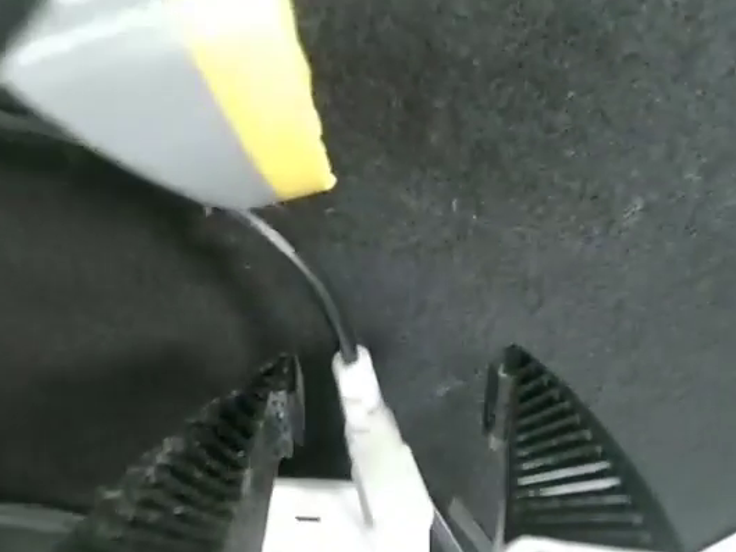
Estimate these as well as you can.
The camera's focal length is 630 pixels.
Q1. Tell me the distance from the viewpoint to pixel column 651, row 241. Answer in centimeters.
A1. about 16.4 centimeters

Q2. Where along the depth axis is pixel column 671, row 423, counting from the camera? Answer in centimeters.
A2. about 19.0 centimeters

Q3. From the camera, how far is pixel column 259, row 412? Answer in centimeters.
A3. about 11.2 centimeters

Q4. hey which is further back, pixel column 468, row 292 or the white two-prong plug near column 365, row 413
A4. pixel column 468, row 292

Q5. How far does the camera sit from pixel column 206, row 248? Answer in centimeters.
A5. about 13.6 centimeters

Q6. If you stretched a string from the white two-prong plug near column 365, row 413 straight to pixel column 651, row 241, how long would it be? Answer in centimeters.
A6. about 8.8 centimeters

